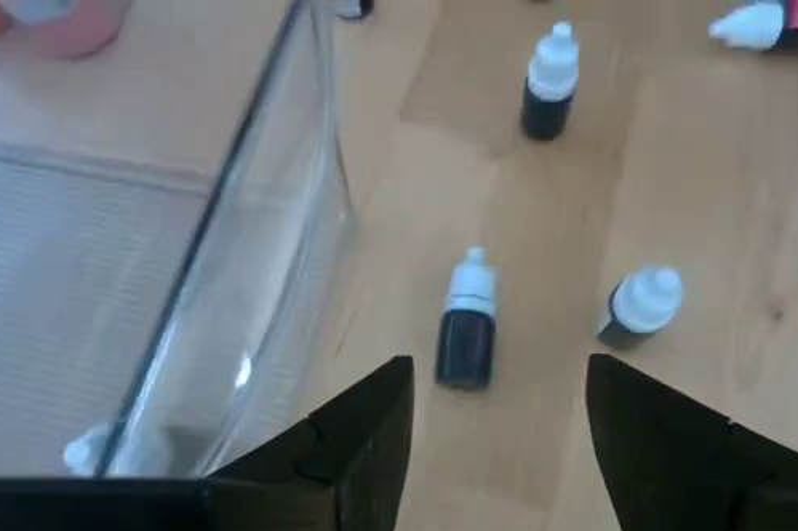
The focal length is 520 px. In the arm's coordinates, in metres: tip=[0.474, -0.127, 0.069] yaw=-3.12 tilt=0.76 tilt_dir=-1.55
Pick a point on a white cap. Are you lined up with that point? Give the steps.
White cap: pixel (472, 287)
Where the gripper would land, going straight down: (487, 433)
Offset right in the image ≈ -0.005 m
Offset up in the image ≈ 0.046 m
Image right, in the arm's axes = (cos(yaw), sin(yaw)) = (cos(-3.12), sin(-3.12)) = (-1.000, -0.022)
Image up, in the arm's axes = (-sin(yaw), cos(yaw)) = (0.022, -1.000)
Move = offset right · image right + offset up · image up = -0.005 · (-1.000, -0.022) + 0.046 · (0.022, -1.000) = (0.006, -0.046) m
Target = tip + move = (0.474, -0.127) + (0.006, -0.046) = (0.480, -0.173) m
Distance to move = √(0.006² + (-0.046)²) = 0.046 m
Lined up (within 0.02 m)? 0.046 ≥ 0.02, so no
